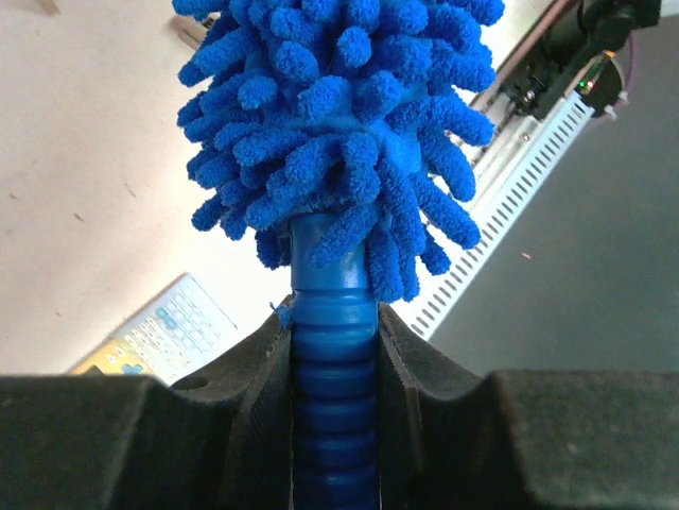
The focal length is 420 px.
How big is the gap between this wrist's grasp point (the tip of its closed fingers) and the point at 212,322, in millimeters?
304

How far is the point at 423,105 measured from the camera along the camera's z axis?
0.336 ft

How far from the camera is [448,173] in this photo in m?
0.115

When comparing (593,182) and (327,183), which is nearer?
(327,183)

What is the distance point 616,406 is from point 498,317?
48.9cm

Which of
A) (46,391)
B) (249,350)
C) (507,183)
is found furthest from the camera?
(507,183)

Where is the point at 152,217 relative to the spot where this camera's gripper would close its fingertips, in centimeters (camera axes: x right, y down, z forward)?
(-19.3, -5.7, 28.1)

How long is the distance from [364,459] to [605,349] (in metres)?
0.518

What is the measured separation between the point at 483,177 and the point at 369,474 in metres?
0.455

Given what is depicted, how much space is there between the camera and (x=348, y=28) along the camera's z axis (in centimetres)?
9.3

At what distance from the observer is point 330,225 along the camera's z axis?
107mm

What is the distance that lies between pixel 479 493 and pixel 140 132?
0.475 meters

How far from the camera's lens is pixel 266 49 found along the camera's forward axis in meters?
0.106

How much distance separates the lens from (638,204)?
1.766 ft

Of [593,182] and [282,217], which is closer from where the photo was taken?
[282,217]

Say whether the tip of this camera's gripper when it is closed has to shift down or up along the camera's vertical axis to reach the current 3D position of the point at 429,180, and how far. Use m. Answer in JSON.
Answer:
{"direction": "up", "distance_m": 0.038}

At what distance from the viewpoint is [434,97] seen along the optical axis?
0.344 feet

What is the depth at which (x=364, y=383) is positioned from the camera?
0.109 metres

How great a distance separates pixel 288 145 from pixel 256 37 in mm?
32

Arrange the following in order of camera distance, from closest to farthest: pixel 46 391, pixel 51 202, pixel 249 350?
1. pixel 46 391
2. pixel 249 350
3. pixel 51 202

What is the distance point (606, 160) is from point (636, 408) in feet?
2.013

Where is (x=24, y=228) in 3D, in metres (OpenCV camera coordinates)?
(-0.311, -0.025, 0.407)

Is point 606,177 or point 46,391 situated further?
point 606,177

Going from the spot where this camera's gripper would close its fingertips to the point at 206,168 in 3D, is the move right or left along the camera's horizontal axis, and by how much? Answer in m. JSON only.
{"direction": "left", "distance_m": 0.034}

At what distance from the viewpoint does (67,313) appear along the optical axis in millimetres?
408

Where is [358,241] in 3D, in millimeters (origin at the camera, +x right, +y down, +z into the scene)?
(5, -3, 104)

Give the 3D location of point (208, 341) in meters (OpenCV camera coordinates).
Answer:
(-0.132, 0.087, 0.418)
